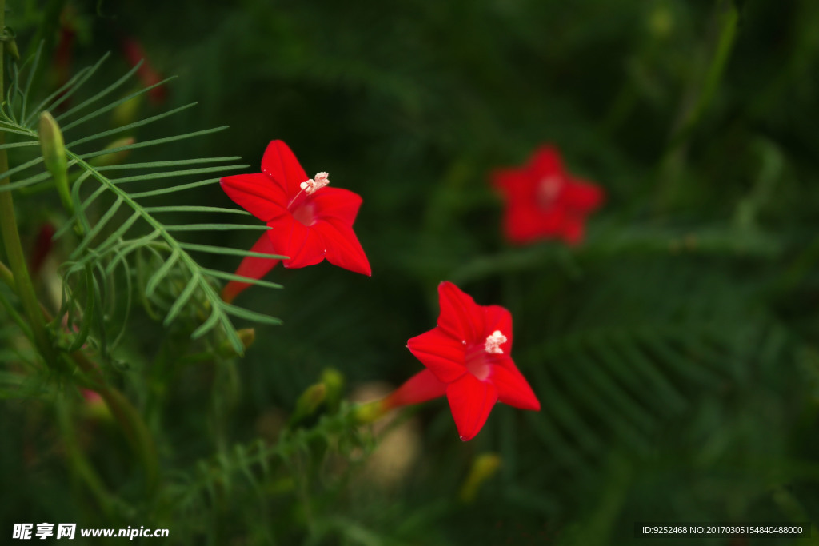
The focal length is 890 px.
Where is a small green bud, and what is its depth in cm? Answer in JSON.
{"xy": [56, 157], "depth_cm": 11.9}
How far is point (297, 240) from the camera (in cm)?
13.8
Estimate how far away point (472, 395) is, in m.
0.146
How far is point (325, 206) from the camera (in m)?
0.153
